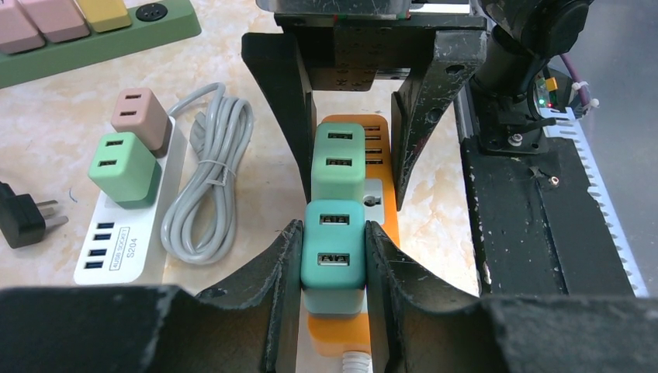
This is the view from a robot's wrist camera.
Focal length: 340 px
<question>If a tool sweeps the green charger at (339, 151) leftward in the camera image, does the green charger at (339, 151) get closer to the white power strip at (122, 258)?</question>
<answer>yes</answer>
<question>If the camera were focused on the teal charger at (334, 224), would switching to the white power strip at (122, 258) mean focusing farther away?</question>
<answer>yes</answer>
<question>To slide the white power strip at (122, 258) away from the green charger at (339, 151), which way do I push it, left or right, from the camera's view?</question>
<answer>left</answer>
